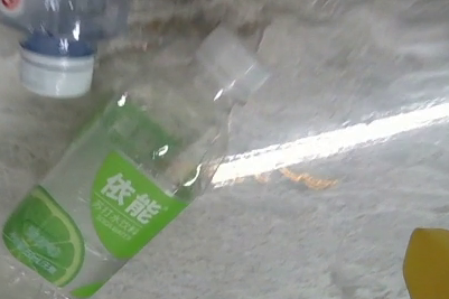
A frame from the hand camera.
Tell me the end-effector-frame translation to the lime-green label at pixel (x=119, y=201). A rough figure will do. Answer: left: 3 centimeters, down: 5 centimeters, forward: 8 centimeters
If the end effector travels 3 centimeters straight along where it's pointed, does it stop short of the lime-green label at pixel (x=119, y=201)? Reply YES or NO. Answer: YES
